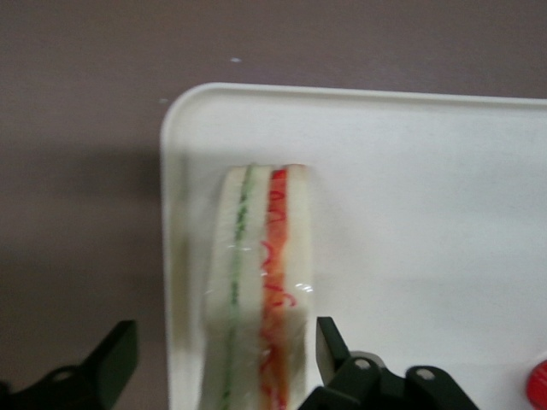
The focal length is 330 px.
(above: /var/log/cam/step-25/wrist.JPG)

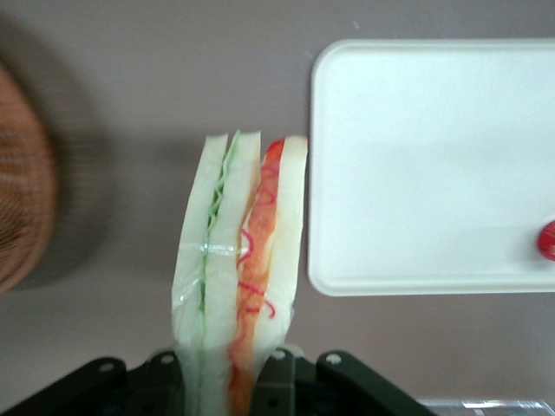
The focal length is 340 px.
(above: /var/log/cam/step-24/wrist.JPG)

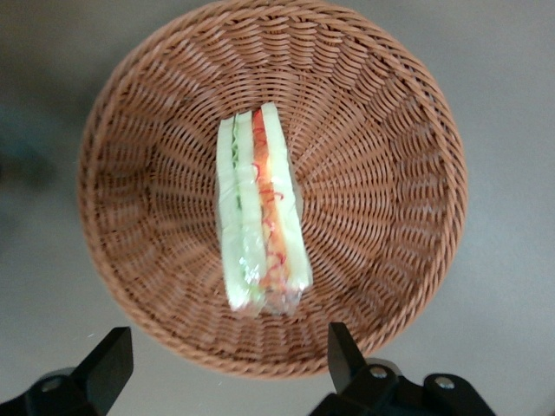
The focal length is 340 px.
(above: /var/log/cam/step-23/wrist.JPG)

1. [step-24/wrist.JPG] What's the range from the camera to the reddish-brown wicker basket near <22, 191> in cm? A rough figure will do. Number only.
34
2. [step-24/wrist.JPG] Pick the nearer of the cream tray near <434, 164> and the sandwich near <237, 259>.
sandwich
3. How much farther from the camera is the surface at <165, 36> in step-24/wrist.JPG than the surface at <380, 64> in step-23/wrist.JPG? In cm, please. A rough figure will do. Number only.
8
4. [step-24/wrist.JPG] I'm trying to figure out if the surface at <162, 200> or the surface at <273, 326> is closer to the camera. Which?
surface at <273, 326>
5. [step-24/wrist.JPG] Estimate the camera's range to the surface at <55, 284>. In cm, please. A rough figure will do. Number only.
39
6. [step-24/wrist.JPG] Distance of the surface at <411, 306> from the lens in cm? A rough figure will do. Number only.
41
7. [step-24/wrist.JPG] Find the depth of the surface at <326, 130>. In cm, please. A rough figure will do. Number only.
34
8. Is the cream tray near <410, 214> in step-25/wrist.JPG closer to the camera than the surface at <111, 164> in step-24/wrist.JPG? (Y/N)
Y
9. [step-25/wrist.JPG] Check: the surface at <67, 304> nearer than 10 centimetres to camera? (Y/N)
N
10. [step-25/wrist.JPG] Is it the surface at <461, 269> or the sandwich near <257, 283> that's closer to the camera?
sandwich near <257, 283>
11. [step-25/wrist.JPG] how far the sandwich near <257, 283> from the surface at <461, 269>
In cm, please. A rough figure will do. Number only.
16
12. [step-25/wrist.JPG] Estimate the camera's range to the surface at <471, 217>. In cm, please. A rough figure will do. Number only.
22
